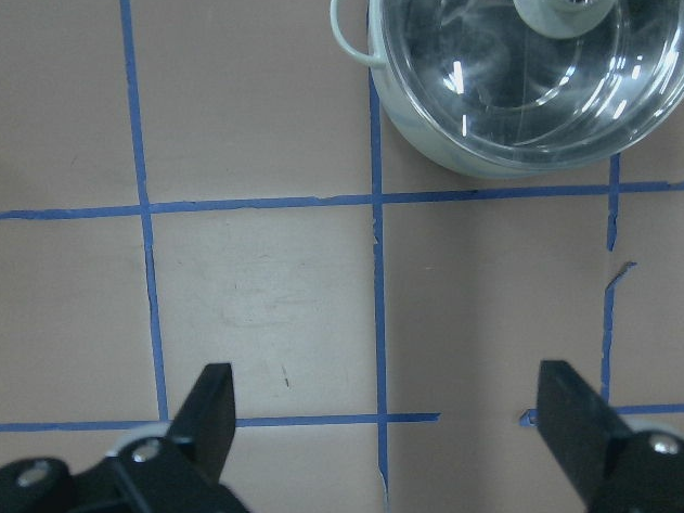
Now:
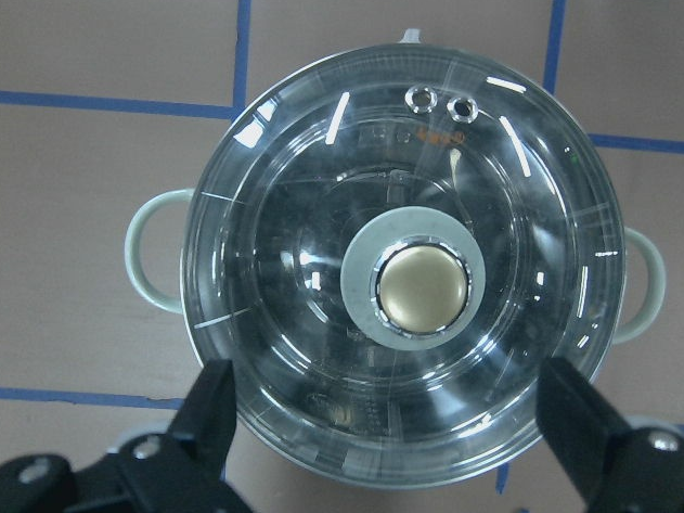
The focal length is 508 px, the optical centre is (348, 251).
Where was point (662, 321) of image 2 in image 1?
out of view
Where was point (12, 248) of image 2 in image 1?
[195, 84]
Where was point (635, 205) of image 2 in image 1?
out of view
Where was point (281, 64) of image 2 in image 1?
out of view
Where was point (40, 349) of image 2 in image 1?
[224, 166]
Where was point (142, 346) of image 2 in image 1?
[305, 154]
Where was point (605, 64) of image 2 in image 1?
out of view
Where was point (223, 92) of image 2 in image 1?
out of view
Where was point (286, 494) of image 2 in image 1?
[432, 267]
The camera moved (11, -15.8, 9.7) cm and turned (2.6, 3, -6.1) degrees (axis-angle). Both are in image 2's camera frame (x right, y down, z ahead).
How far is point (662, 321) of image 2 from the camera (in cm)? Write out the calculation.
Match in image 1: out of view, so can't triangulate
Depth: about 42.4 cm
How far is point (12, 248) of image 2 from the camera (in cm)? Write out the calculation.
Match in image 1: (195, 84)
Lens distortion: small
With the camera's turn undone = (195, 84) rotated by (-2.6, -3, 6.1) degrees = (186, 90)
Parallax in x = 186 - 12 = 174 px
Pixels from centre = 186 - 348 = -162 px
Depth = (focal length * move right - pixels from centre * move ahead) / parallax = (508 * 11 - (-162) * 9.7) / 174 = (5588 - (-1571.4)) / 174 = 7159.4 / 174 = 41.1 cm
